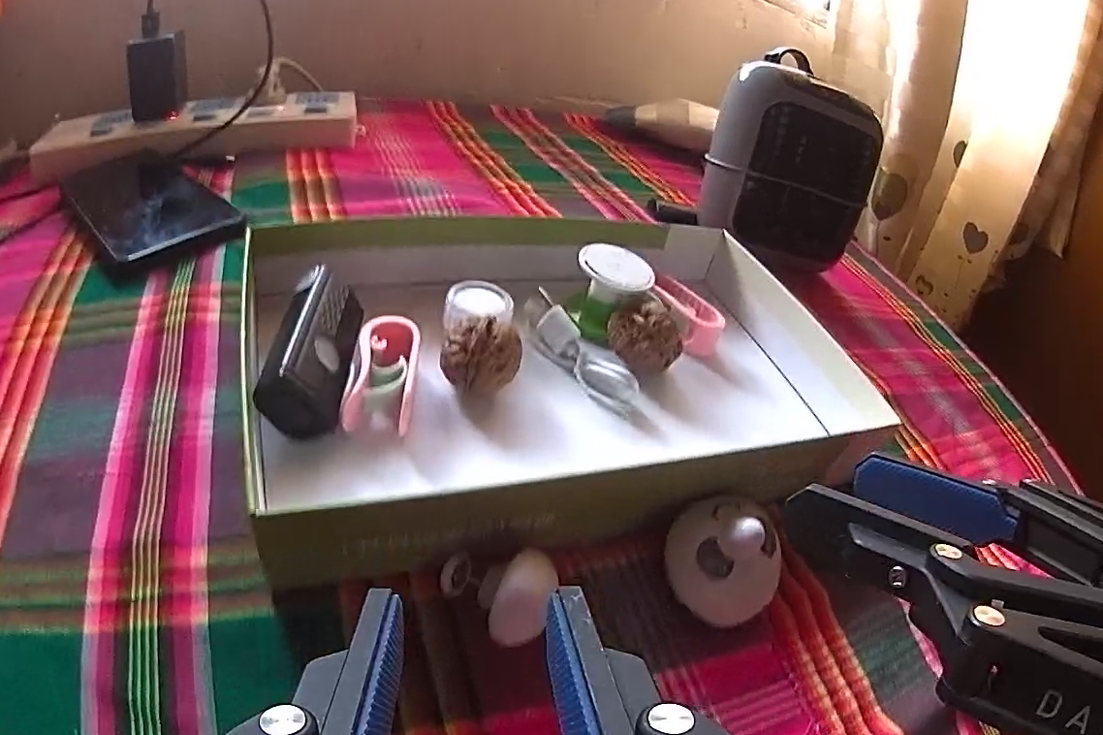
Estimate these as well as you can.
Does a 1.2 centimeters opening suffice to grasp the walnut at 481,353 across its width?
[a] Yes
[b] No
[b] No
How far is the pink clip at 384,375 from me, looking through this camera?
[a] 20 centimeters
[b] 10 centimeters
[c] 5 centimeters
[a] 20 centimeters
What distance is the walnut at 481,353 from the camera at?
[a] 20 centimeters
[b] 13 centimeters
[a] 20 centimeters
